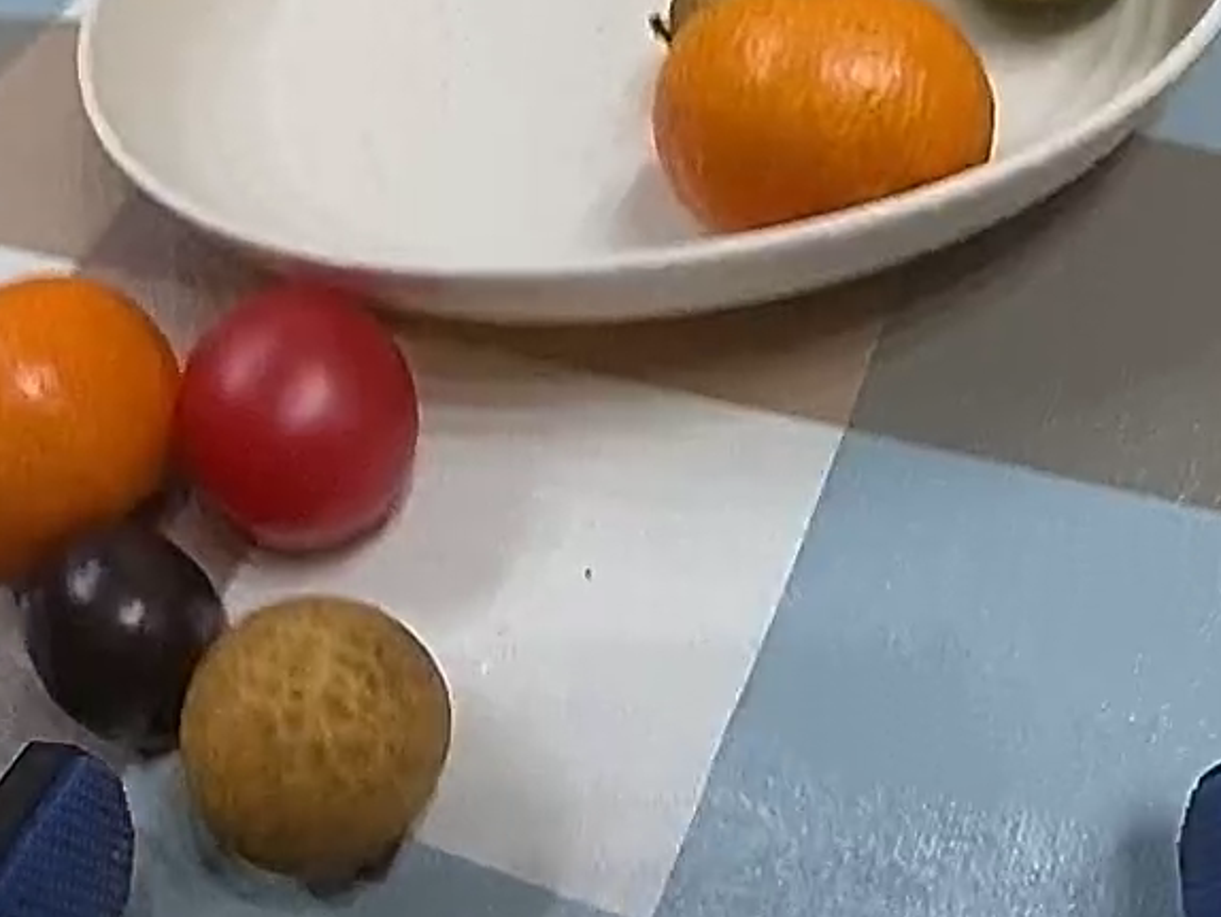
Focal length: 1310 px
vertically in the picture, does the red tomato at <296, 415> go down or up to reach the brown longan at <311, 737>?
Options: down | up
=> down
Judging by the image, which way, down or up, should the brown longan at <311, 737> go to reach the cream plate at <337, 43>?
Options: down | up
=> up
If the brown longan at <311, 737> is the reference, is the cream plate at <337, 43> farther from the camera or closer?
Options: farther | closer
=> farther
